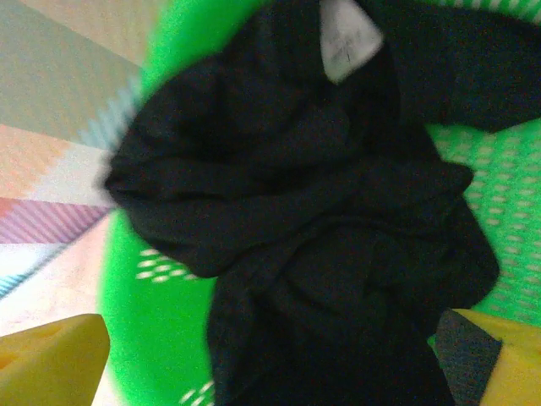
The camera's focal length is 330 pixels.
- Does the surface at (82, 342) or the surface at (281, 281) sit farther from the camera? Format: JSON
- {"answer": "surface at (281, 281)"}
- Does the surface at (205, 152) or the surface at (44, 286) sit farther from the camera? Format: JSON
- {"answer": "surface at (44, 286)"}
- Does the surface at (97, 298) or the surface at (281, 332) sit farther from the camera? Format: JSON
- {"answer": "surface at (97, 298)"}
- What depth would a depth sensor at the camera report for the surface at (513, 293) (centimeters)? Format: JSON
- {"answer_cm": 17.6}
